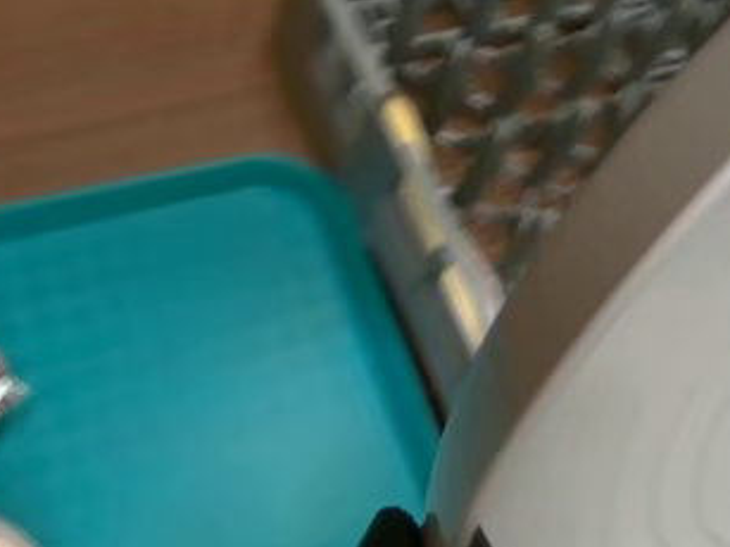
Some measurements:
**Question:** What distance is the spot at pixel (x=277, y=303) from the camera at?
A. 142mm
B. 247mm
C. 429mm
D. 82mm
**Answer:** C. 429mm

**Question:** Could you estimate how far the spot at pixel (x=127, y=5) is from the camera?
A. 3545mm
B. 500mm
C. 1845mm
D. 961mm
**Answer:** B. 500mm

**Question:** What's the z-distance of the spot at pixel (x=612, y=545) from the camera?
A. 216mm
B. 112mm
**Answer:** B. 112mm

**Question:** what is distance between the spot at pixel (x=436, y=22) and the spot at pixel (x=127, y=5)
A. 124mm
B. 199mm
**Answer:** B. 199mm

**Question:** Which is at less depth: the spot at pixel (x=260, y=453) or the spot at pixel (x=512, y=329)?
A. the spot at pixel (x=260, y=453)
B. the spot at pixel (x=512, y=329)
**Answer:** B. the spot at pixel (x=512, y=329)

**Question:** Find the distance between the spot at pixel (x=79, y=243) and the camera.
A. 1219mm
B. 426mm
C. 721mm
**Answer:** B. 426mm

**Question:** Please report the distance between the lens and the spot at pixel (x=436, y=22).
A. 517mm
B. 800mm
C. 334mm
**Answer:** A. 517mm

